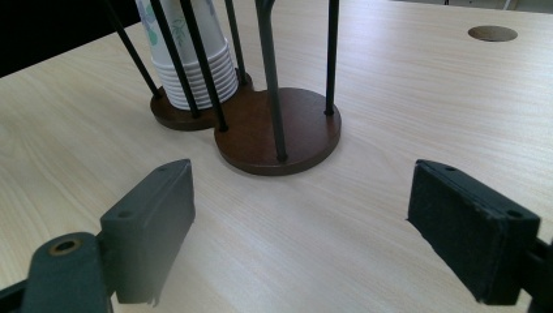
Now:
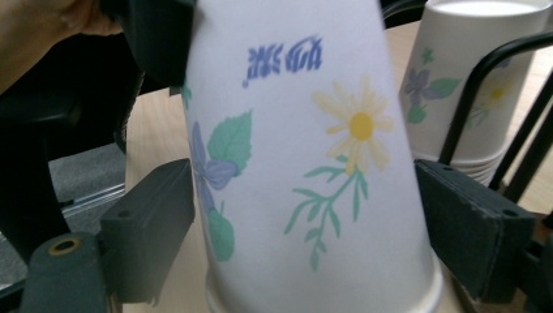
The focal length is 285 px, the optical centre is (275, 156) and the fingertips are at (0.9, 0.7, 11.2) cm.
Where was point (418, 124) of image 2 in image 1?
[156, 44]
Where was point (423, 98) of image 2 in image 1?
[149, 23]
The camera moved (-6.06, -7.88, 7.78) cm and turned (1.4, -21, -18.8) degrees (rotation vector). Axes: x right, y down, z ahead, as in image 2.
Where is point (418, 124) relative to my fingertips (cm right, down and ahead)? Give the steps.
Same point in image 1: (156, 44)
Lens distortion: small
Corrected for the turn = (156, 44) rotated by (-1.4, 21, 18.8) degrees = (303, 44)
Disparity in x = 303 - 418 = -115 px
Pixels from centre = 303 - 275 = 28 px
Depth = (focal length × move right - pixels from centre × move ahead) / disparity = (285 × (-6.06) - 28 × 7.78) / (-115) = (-1727.1 - 217.84) / (-115) = -1944.94 / (-115) = 16.9 cm
Right of the camera = (x - centre x) × depth / focal length = (418 - 275) × 16.9 / 285 = 8.5 cm
Down from the camera = (y - centre y) × depth / focal length = (124 - 156) × 16.9 / 285 = -1.9 cm
Offset = (right, down, depth) - fingertips = (8.5, -1.9, 16.9) - (0.9, 0.7, 11.2) = (7.6, -2.6, 5.7) cm
Between the fingers? no
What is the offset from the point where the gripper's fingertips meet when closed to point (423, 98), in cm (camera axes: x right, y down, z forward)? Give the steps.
Same point in image 1: (149, 23)
Lens distortion: small
Corrected for the turn = (149, 23) rotated by (-1.4, 21, 18.8) degrees = (303, 24)
Disparity in x = 303 - 423 = -120 px
Pixels from centre = 303 - 275 = 28 px
Depth = (focal length × move right - pixels from centre × move ahead) / disparity = (285 × (-6.06) - 28 × 7.78) / (-120) = (-1727.1 - 217.84) / (-120) = -1944.94 / (-120) = 16.2 cm
Right of the camera = (x - centre x) × depth / focal length = (423 - 275) × 16.2 / 285 = 8.4 cm
Down from the camera = (y - centre y) × depth / focal length = (98 - 156) × 16.2 / 285 = -3.3 cm
Offset = (right, down, depth) - fingertips = (8.4, -3.3, 16.2) - (0.9, 0.7, 11.2) = (7.5, -4.0, 5.0) cm
Between the fingers? no
